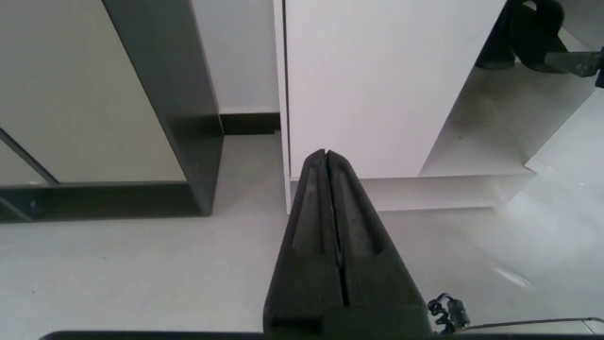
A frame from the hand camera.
Query: Give me the difference in range between the spot at pixel <241, 93> and the closed door at pixel <377, 76>, the first being farther. Give it in mm.
Result: 312
Query: what is distance of the spot at pixel <332, 72> to the camera
Give it in mm.
Result: 395
Query: Hey, which is nearer the camera, the spot at pixel <266, 196> or the spot at pixel <96, 315>?
Result: spot at pixel <96, 315>
Query: Which has more distance from the camera: the spot at pixel <558, 124> or the spot at pixel <406, 38>?
Result: spot at pixel <558, 124>
Query: camera to the spot at pixel <440, 146> distance pls
Give it in mm.
Result: 606
Query: Measure how far the spot at pixel <440, 146> and the closed door at pixel <377, 76> are from each other. Give it in mm.
Result: 278
